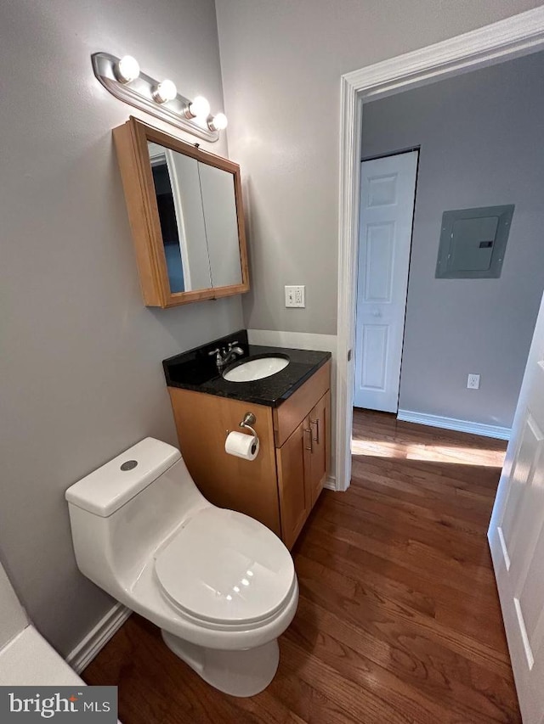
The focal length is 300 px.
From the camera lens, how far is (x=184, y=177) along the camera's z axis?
117 cm

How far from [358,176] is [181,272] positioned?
2.85 ft

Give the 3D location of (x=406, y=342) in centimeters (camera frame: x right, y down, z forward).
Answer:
(105, -15, 231)

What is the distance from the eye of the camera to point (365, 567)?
1.35 meters

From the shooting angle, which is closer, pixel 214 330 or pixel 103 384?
pixel 103 384

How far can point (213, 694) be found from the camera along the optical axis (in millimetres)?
979

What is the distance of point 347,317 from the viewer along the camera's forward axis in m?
1.44

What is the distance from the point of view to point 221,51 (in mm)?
1358

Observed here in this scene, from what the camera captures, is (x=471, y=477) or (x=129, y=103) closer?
(x=129, y=103)

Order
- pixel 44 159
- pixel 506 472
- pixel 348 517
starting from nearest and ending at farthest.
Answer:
pixel 44 159, pixel 506 472, pixel 348 517

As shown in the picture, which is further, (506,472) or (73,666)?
(506,472)

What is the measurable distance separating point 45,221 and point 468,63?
57.9 inches

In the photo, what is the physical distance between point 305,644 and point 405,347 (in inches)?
75.8

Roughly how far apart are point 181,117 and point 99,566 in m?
1.67

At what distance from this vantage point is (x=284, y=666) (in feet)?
3.39

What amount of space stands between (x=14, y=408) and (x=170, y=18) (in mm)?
1520

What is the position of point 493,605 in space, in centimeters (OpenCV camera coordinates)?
(88, 97, 118)

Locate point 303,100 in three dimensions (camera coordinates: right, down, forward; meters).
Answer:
(0.13, -1.11, 1.26)

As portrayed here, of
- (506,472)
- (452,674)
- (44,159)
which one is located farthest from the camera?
(506,472)

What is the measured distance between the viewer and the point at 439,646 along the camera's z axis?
41.9 inches

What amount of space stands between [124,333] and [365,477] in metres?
1.62

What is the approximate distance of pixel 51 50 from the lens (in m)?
0.83

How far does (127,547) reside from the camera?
95 centimetres
